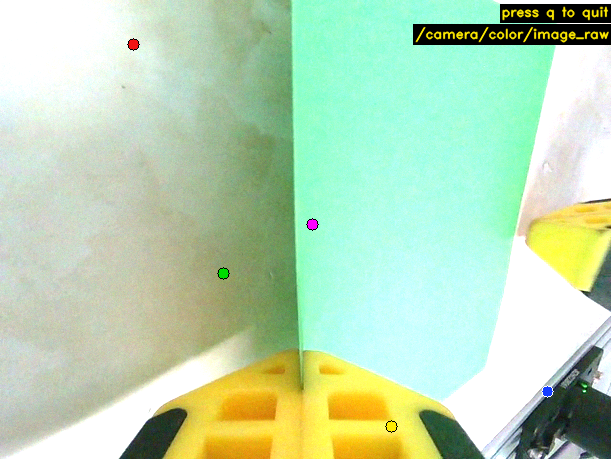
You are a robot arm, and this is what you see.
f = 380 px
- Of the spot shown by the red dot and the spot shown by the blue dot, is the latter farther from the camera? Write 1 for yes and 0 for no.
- 1
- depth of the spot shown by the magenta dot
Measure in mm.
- I'd say 110 mm.
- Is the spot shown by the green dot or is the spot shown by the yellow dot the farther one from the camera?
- The spot shown by the green dot is further away.
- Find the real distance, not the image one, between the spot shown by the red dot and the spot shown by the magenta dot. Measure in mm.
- My estimate is 63 mm.
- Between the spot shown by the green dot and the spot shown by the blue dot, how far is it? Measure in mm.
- That's roughly 412 mm.
